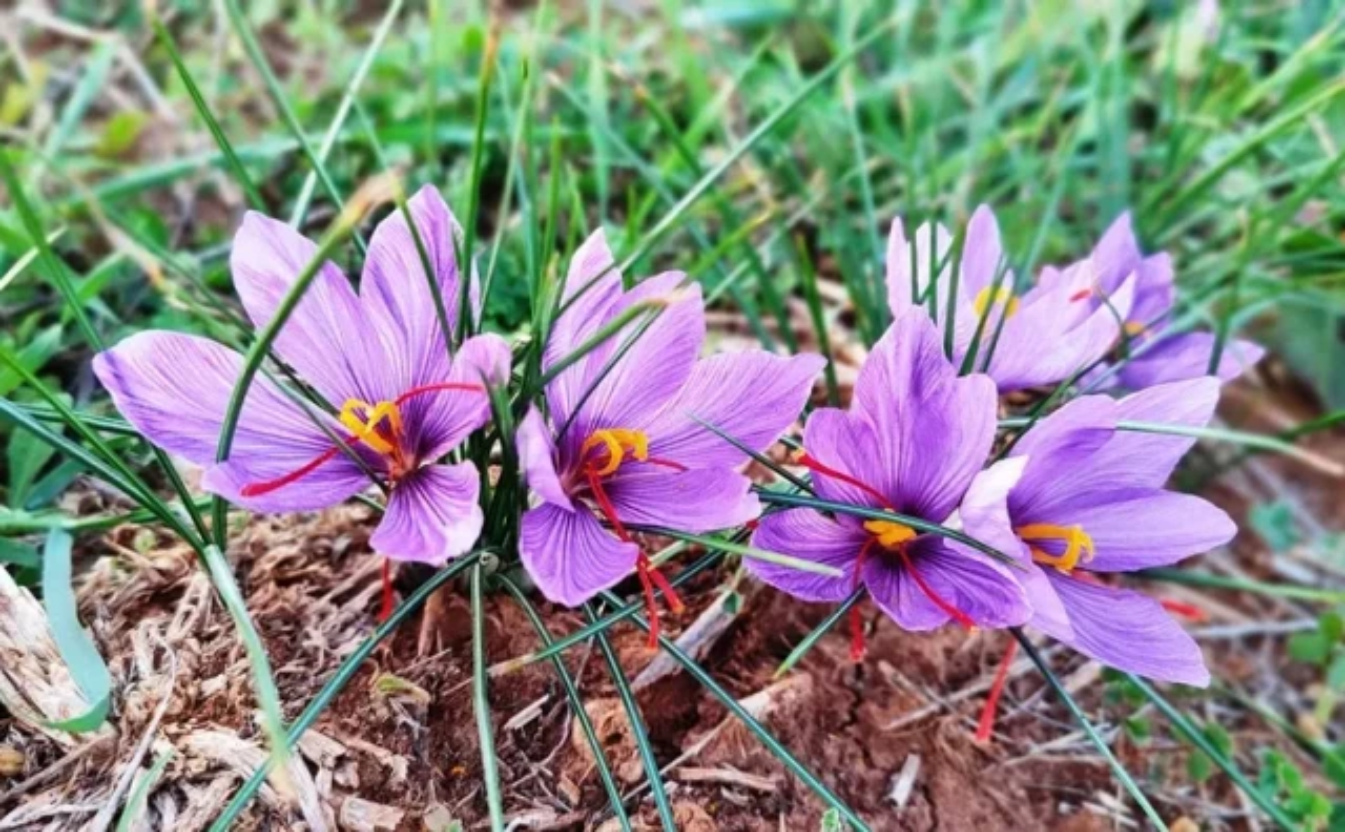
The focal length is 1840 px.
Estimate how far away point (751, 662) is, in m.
0.318
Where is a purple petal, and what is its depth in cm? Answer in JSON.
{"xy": [196, 414], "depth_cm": 26.6}
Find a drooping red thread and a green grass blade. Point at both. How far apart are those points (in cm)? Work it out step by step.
Drooping red thread: at (642, 562), depth ≈ 27.5 cm
Green grass blade: at (72, 635), depth ≈ 27.2 cm
Difference in the image plane ≈ 8.5 cm
Depth difference = 27.5 - 27.2 = 0.3 cm
Distance = √(difference in the image plane² + depth difference²) = √(8.5² + 0.3²) = 8.5 cm
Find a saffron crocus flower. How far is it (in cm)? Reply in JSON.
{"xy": [352, 381], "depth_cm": 27.6}
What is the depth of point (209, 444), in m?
0.265
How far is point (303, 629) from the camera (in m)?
0.301
